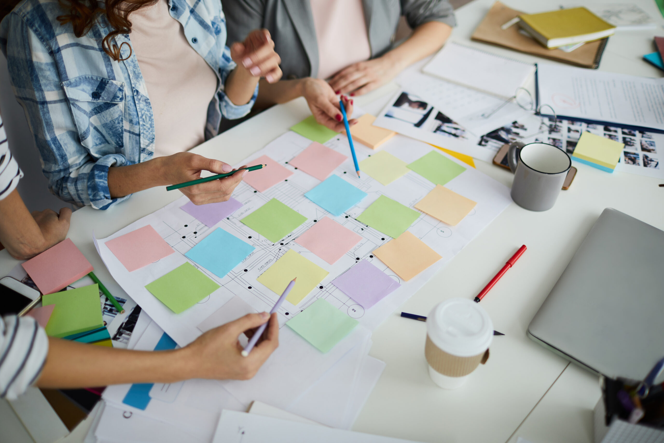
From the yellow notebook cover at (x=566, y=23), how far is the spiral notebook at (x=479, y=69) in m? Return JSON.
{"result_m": 0.268}
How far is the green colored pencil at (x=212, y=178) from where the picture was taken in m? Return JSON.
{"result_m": 0.745}
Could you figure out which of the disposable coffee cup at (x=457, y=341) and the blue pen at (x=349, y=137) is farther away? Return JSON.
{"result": "blue pen"}
